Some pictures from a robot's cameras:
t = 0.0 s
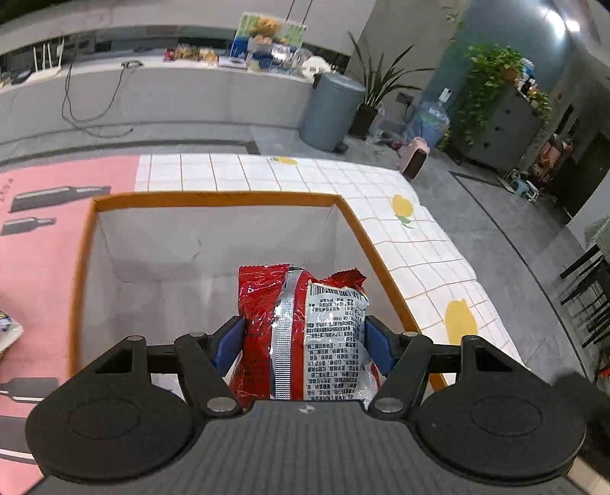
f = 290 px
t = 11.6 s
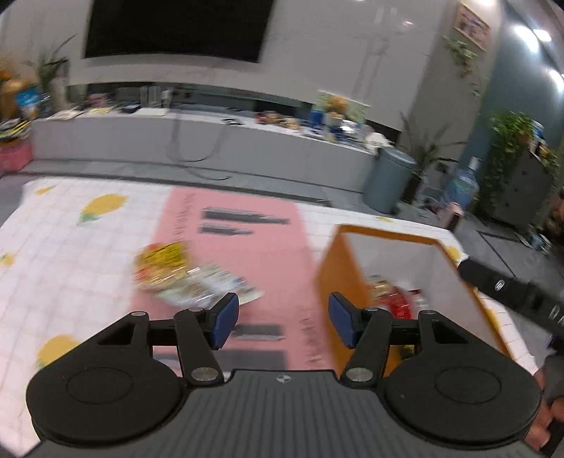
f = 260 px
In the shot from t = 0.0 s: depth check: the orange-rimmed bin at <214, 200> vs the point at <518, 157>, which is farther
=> the point at <518, 157>
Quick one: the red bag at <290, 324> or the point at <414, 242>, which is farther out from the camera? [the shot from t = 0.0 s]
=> the point at <414, 242>
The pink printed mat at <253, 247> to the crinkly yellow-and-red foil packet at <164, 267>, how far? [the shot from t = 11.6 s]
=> 17.6cm
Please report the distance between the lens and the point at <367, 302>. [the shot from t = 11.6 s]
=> 26.3cm
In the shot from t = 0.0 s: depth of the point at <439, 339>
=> 31.6cm
